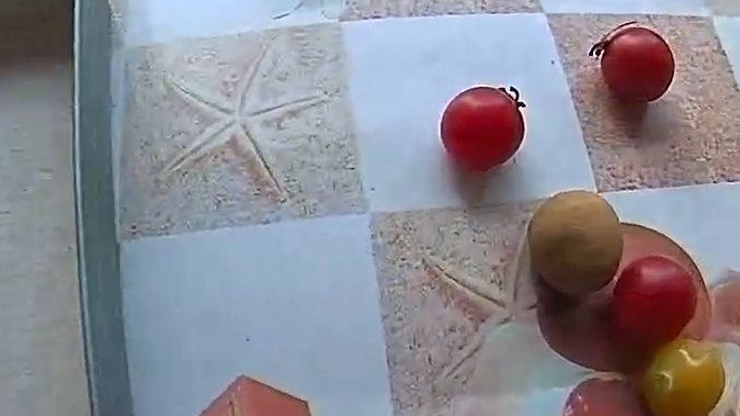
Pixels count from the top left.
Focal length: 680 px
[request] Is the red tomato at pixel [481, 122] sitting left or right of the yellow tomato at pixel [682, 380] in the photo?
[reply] left
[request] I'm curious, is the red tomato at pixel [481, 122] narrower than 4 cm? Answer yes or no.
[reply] Yes.
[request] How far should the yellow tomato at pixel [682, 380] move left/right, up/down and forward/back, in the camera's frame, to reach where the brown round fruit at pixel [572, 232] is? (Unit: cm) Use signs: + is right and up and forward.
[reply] [-2.7, +3.6, +0.8]
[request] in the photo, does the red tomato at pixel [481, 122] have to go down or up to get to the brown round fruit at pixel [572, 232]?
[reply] down
